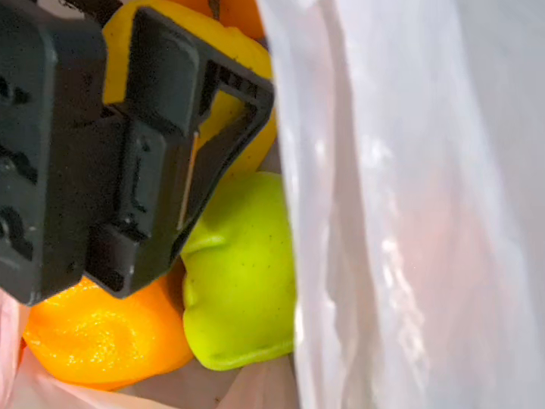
If you stretched a string from the green fruit located at 241,276 straight to point 195,290, how long would it be?
Just about 1.9cm.

need distance point 101,62 to point 250,199
About 8.1cm, straight-line.

How far does the camera sit from the green fruit located at 241,276?
Somewhere near 17.5cm.

